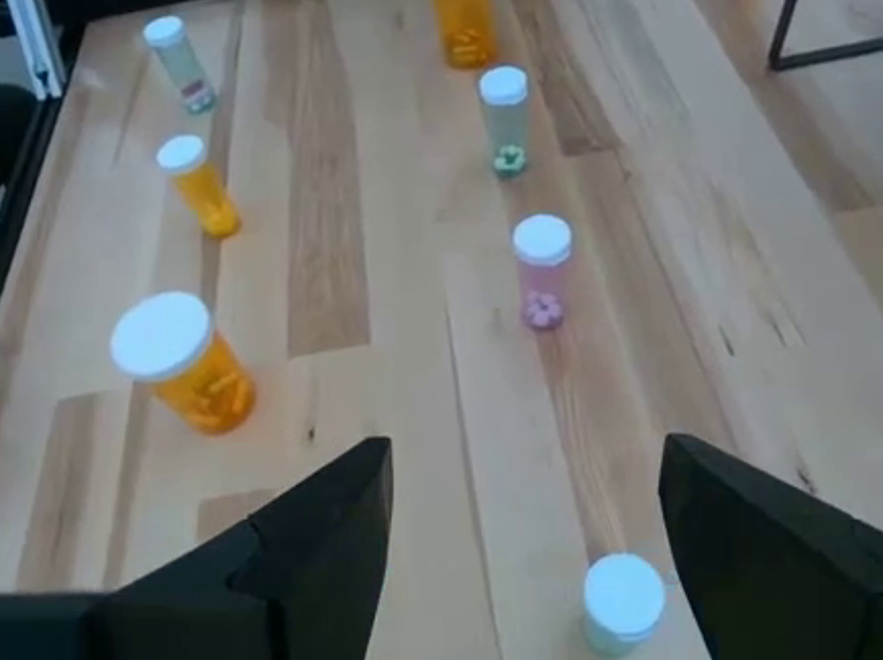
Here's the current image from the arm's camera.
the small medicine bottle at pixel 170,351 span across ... 3.7 cm
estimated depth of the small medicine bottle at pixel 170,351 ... 28.9 cm
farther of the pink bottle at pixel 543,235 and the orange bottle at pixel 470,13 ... The orange bottle
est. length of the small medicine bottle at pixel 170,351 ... 7.4 cm
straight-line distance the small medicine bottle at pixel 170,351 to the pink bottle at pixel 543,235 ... 17.5 cm
